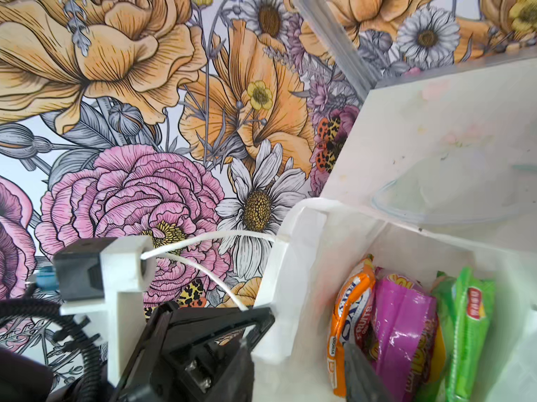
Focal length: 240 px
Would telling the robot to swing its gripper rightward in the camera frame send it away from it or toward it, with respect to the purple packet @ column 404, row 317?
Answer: toward it
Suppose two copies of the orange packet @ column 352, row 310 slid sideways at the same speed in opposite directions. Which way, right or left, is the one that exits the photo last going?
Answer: left
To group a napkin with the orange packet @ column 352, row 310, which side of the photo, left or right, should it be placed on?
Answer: right
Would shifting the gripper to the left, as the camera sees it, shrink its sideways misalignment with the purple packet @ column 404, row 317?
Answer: no
